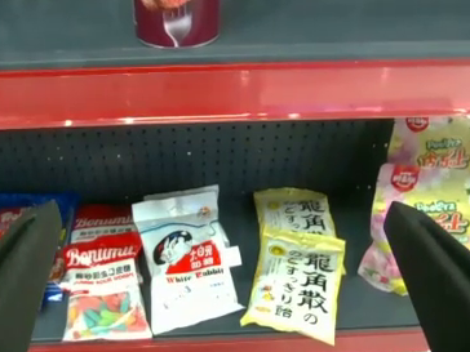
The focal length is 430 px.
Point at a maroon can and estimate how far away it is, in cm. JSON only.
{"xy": [177, 21], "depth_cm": 30.0}
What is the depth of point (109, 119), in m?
0.314
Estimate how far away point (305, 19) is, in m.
0.350
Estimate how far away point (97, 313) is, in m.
0.631
